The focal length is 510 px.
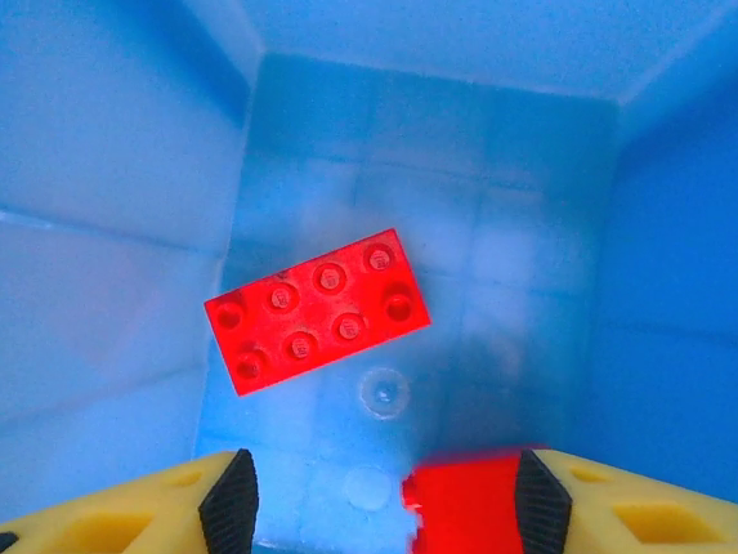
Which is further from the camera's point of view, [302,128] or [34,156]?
[302,128]

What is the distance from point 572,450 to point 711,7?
12.8 cm

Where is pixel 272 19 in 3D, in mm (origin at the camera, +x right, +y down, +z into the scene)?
(-29, -76, 152)

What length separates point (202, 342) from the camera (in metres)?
0.17

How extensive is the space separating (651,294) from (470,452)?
7.7cm

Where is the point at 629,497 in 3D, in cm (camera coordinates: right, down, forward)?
(3.6, 3.1, 6.9)

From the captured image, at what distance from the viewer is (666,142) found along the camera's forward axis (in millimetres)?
136

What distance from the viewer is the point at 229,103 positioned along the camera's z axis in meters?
0.16

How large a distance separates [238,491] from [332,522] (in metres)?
0.10

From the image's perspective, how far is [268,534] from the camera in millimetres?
173

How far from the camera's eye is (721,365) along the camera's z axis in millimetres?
98

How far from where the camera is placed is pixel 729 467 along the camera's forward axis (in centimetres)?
9.1

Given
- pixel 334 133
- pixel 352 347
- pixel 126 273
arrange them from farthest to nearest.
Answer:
pixel 334 133 > pixel 352 347 > pixel 126 273

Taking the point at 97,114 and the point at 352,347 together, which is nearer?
the point at 97,114

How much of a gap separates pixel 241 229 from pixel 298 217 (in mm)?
20

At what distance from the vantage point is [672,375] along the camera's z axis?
0.11 meters

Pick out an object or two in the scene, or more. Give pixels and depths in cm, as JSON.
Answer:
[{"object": "tray", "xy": [687, 300], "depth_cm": 11.3}]

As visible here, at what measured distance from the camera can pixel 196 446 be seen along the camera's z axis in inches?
6.82
